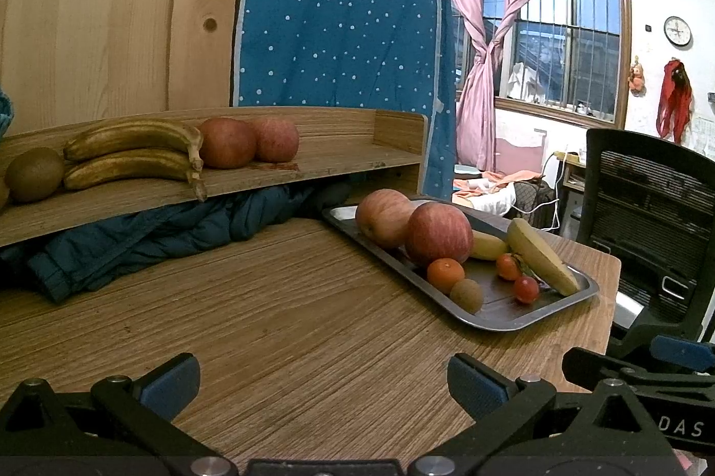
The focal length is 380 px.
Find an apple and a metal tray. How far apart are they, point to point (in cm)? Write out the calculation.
Apple: at (440, 231), depth ≈ 32.2 cm
Metal tray: at (499, 294), depth ≈ 33.3 cm
Difference across the image ≈ 8.5 cm
Depth difference = 33.3 - 32.2 = 1.1 cm
Total distance = √(difference across the image² + depth difference²) = √(8.5² + 1.1²) = 8.6 cm
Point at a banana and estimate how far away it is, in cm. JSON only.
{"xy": [109, 136], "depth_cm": 33.1}
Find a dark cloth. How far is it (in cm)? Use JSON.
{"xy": [87, 256], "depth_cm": 27.7}
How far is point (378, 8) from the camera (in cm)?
55.6
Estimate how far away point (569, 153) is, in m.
1.853
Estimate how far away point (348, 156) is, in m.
0.547
